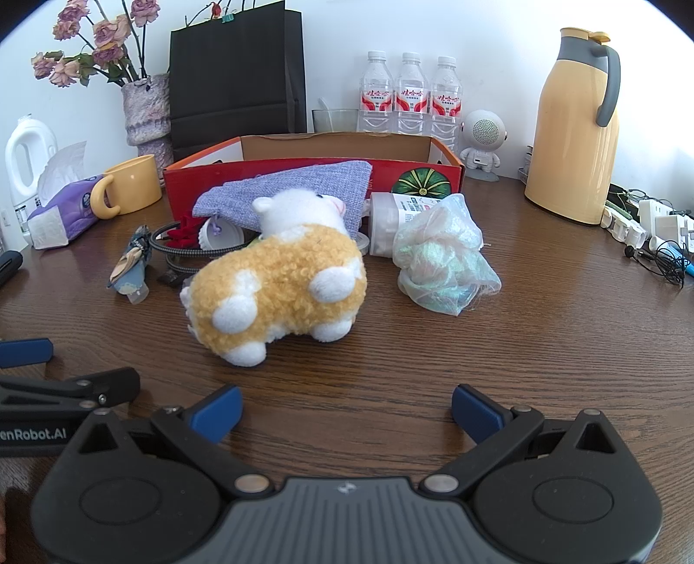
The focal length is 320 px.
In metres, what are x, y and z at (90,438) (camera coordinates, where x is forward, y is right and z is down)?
(0.060, -0.069, 0.034)

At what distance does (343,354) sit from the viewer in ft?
0.602

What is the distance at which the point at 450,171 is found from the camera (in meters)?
0.275

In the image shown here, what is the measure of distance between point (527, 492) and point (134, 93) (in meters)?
0.775

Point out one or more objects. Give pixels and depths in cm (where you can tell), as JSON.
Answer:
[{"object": "crumpled iridescent film bag", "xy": [443, 256]}, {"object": "yellow-and-white plush sheep", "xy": [278, 282], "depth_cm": 15.7}]

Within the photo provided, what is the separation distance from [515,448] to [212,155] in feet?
1.605

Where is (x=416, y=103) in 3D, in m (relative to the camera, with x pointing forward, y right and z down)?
(0.473, 0.120, -0.366)

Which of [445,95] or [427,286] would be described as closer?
[427,286]

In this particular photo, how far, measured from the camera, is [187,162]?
345 millimetres

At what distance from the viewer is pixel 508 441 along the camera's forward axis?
7.0 centimetres

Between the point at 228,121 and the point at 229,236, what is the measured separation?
0.383 meters

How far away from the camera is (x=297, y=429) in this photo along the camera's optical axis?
0.474 feet

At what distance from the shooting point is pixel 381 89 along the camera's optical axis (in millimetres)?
466

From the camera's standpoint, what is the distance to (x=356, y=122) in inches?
20.63

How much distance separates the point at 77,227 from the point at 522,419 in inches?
21.68

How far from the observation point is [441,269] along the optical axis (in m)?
0.191

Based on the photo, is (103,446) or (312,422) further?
(312,422)

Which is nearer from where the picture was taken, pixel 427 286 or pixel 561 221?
pixel 427 286
